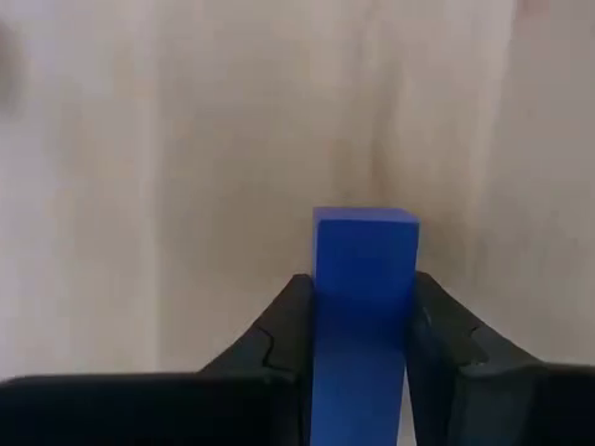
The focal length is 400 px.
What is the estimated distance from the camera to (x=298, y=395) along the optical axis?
60mm

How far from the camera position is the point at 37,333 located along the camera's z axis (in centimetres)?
12.4

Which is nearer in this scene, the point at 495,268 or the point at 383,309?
the point at 383,309

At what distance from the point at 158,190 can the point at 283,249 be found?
0.126 ft

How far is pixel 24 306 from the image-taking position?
0.401 ft

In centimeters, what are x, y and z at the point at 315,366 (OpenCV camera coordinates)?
(0.4, 3.3, 9.3)

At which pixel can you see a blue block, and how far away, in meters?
[365,242], 0.089 meters

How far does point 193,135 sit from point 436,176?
66mm

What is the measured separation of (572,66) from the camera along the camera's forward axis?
0.10 m

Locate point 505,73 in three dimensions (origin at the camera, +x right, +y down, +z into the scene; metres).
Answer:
(0.054, -0.039, 0.101)

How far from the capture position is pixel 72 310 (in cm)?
12.2

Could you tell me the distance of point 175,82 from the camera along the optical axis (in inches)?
4.20

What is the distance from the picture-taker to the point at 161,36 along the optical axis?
105 mm

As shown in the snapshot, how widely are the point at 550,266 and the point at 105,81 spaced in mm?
133

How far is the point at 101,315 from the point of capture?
12.2cm

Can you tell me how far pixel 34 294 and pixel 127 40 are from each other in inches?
3.07

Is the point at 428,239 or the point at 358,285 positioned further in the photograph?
the point at 428,239
